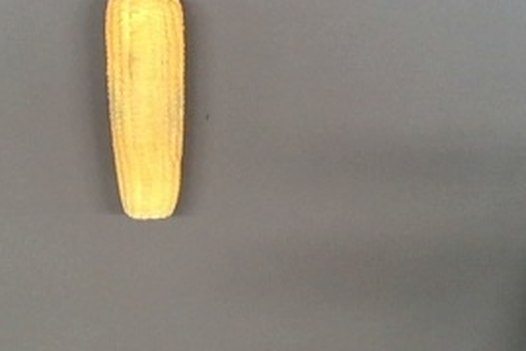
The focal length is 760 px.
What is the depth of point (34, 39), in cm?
51.7
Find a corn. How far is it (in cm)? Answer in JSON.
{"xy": [145, 26], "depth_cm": 47.6}
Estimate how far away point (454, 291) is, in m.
0.569
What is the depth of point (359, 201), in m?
0.552
